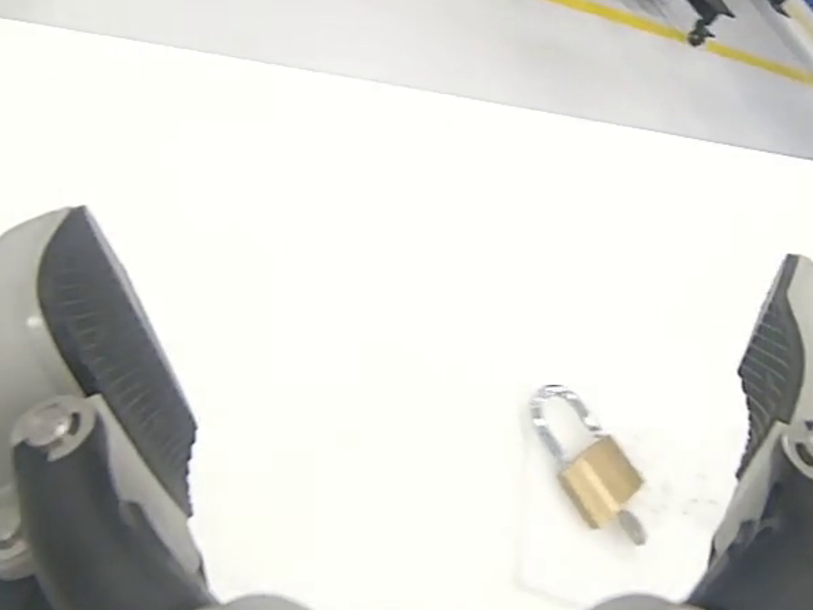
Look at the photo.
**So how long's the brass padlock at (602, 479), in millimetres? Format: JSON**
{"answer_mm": 99}

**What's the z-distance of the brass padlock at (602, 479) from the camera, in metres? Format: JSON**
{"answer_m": 0.351}

